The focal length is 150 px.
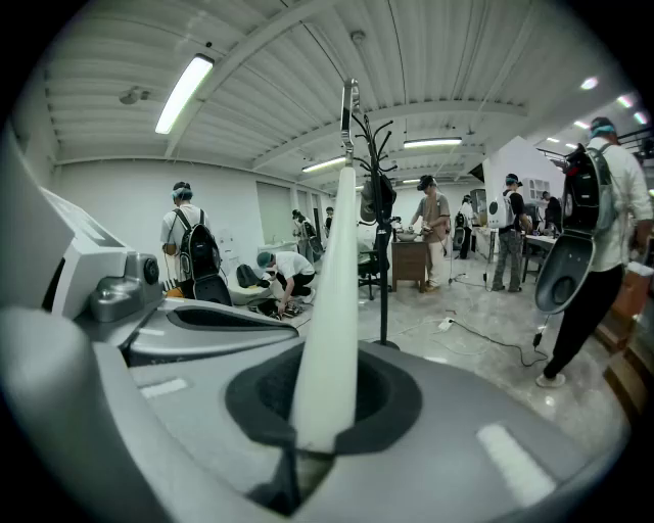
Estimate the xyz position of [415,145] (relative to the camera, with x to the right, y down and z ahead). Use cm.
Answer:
(178.6, -238.4, 249.1)

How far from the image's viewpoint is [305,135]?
2470 mm

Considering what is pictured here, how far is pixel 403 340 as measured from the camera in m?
1.284

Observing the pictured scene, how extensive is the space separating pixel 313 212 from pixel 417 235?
3.964 m

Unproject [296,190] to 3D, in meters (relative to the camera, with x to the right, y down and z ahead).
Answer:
(-1.074, -2.399, 4.908)

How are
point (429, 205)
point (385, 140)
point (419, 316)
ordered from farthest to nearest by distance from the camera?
point (429, 205) → point (419, 316) → point (385, 140)

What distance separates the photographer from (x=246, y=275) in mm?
2766

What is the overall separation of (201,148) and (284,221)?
2.880 meters

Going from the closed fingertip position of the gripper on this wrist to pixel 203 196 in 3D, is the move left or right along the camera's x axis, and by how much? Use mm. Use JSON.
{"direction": "left", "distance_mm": 2482}

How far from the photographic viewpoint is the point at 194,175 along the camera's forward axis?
2237 millimetres

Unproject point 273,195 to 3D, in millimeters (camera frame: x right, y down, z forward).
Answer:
(-1619, -1926, 4189)

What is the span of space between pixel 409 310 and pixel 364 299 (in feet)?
2.177

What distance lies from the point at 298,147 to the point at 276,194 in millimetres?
1941

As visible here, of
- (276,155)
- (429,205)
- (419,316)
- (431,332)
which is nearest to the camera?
(431,332)

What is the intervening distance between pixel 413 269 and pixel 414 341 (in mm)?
1137

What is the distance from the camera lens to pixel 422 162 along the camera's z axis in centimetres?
405.7

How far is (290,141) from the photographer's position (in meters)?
2.618

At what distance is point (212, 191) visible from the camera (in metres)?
2.598

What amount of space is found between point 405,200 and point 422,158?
149.1 centimetres

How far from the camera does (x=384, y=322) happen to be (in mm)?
1104

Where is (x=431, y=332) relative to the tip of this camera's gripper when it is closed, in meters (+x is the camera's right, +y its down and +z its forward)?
(1.030, 0.655, 1.180)

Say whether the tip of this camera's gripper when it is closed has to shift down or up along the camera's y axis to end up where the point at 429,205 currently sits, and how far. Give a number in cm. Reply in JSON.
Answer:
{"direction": "up", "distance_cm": 85.1}

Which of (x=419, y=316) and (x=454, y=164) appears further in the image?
(x=454, y=164)

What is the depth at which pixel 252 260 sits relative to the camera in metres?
3.421

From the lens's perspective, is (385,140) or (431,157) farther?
(431,157)

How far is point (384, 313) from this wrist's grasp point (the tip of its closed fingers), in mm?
1117

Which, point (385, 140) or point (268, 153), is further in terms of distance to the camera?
point (268, 153)
